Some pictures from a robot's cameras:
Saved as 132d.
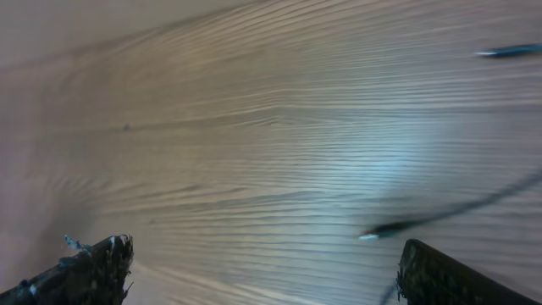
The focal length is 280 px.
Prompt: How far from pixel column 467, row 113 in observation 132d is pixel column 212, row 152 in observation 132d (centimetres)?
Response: ~29.7 centimetres

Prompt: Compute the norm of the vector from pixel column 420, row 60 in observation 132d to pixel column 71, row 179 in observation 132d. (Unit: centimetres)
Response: Estimated: 58.9 centimetres.

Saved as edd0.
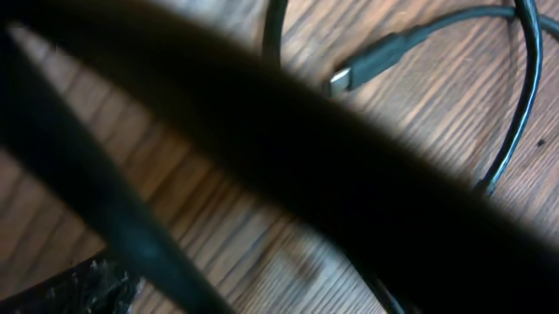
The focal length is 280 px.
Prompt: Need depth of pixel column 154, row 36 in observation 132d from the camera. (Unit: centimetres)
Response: I'd say 45.7 centimetres.

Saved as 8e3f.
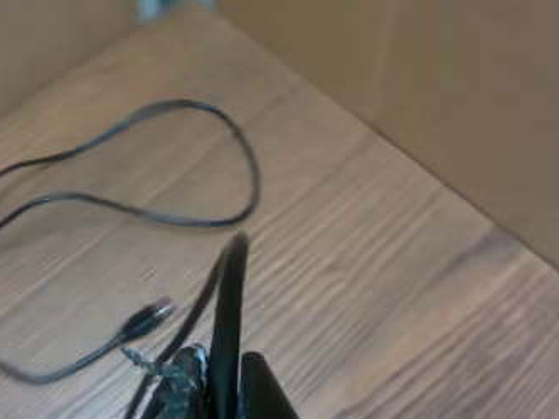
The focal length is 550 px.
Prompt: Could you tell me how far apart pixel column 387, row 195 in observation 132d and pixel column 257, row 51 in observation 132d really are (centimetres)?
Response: Looks like 24.3 centimetres.

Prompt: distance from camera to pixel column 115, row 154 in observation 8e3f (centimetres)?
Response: Approximately 47.3 centimetres.

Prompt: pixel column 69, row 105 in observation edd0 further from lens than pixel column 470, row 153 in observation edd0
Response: no

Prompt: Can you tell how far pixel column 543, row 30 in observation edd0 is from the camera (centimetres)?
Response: Its depth is about 12.2 centimetres.

